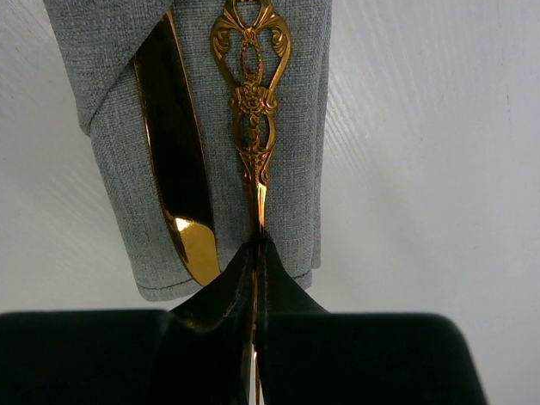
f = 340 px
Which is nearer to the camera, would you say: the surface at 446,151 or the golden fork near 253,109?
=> the golden fork near 253,109
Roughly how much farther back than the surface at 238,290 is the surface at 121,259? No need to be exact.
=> 3 inches
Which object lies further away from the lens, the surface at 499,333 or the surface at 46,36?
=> the surface at 499,333
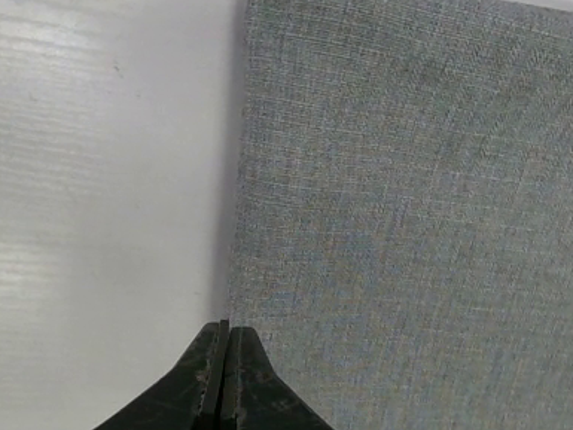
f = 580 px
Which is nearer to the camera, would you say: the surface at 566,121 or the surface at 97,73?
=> the surface at 97,73
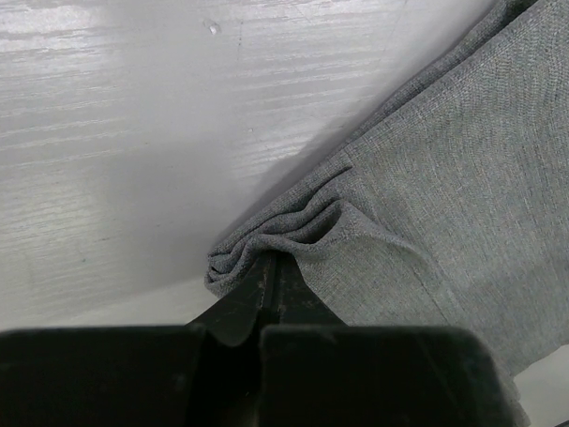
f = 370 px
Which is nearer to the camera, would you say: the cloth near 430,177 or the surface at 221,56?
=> the surface at 221,56
